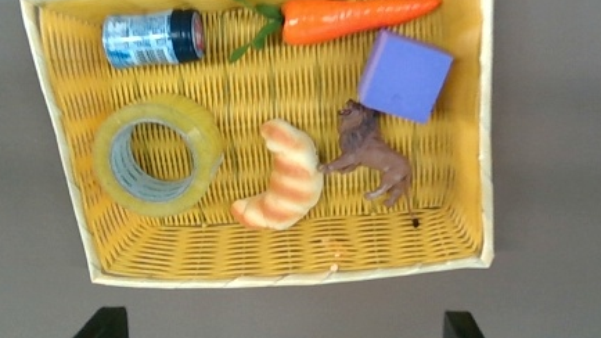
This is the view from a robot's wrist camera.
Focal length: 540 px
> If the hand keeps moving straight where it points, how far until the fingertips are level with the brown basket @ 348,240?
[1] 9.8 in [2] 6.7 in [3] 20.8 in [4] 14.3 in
4
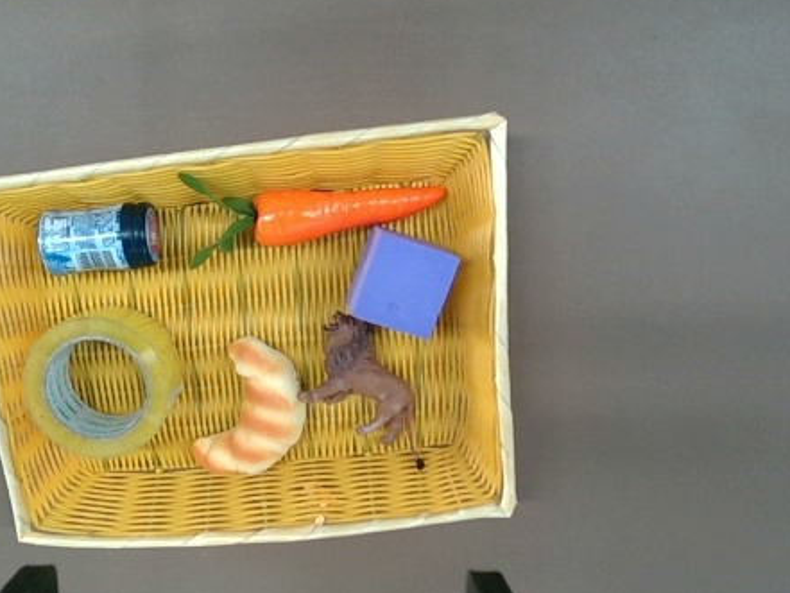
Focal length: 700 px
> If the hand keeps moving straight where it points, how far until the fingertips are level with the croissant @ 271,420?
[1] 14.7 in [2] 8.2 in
1
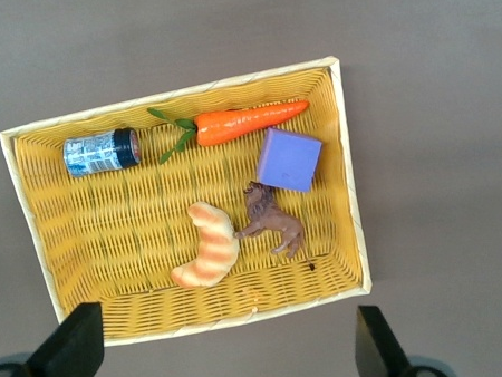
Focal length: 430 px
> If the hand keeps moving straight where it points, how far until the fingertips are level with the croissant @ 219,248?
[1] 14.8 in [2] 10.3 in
1
